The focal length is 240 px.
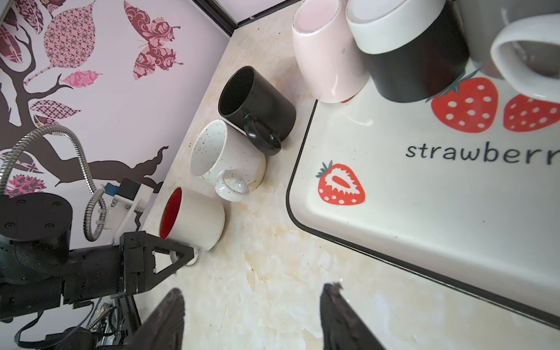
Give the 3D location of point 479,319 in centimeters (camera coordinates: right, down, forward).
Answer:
(13.7, 9.4, 19.4)

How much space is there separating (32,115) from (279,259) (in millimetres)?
625

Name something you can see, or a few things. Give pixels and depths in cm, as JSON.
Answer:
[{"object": "speckled white mug", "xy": [225, 157], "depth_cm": 31.7}, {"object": "strawberry tray", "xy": [325, 225], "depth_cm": 28.8}]

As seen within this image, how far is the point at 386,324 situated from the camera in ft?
0.740

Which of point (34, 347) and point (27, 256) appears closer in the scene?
point (27, 256)

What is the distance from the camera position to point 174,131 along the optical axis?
694mm

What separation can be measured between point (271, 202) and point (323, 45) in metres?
0.203

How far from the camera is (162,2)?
59.7cm

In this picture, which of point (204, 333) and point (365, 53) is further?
point (204, 333)

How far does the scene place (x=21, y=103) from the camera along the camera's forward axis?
1.504 ft

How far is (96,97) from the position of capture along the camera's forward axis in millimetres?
548

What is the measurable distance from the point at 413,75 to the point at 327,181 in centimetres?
13.4

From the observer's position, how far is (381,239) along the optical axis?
24.7cm

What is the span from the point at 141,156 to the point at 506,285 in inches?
28.70

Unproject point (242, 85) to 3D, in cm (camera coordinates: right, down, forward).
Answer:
(-6.2, -13.4, 37.3)

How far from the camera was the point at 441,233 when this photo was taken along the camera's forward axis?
22.0cm

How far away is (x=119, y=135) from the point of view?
60.0 cm

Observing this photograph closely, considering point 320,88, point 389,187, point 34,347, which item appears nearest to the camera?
point 389,187
